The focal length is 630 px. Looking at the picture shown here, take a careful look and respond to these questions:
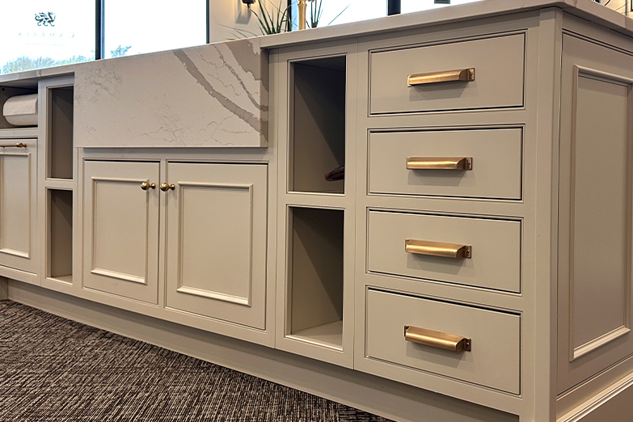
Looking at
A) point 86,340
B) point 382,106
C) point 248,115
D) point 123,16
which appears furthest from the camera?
point 123,16

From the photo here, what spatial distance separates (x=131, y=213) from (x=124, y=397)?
61 centimetres

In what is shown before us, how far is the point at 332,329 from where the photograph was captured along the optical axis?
1.62m

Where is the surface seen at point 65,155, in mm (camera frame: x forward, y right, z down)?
(2420, -918, -206)

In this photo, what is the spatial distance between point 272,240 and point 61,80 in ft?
3.77

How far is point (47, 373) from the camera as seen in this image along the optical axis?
5.81 ft

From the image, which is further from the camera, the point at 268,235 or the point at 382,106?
the point at 268,235

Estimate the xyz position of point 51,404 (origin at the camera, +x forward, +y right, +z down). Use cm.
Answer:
(154, -61, 45)

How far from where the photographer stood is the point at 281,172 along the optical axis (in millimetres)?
1563

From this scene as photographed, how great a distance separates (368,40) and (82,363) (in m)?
1.22

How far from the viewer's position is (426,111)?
1252 mm

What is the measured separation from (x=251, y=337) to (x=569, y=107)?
0.97 m

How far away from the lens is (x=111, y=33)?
5.77 m

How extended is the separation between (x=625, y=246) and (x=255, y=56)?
3.18ft

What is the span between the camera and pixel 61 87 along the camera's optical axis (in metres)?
2.33

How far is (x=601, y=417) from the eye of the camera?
1.21 metres

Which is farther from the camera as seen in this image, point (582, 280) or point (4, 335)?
point (4, 335)

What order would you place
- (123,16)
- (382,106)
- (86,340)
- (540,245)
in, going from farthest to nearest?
(123,16), (86,340), (382,106), (540,245)

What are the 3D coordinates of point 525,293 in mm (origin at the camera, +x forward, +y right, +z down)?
(1110, 376, 149)

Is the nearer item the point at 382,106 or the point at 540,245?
the point at 540,245

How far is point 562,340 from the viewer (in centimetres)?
111

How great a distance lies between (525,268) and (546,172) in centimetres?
18

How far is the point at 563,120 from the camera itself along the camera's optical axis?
107cm
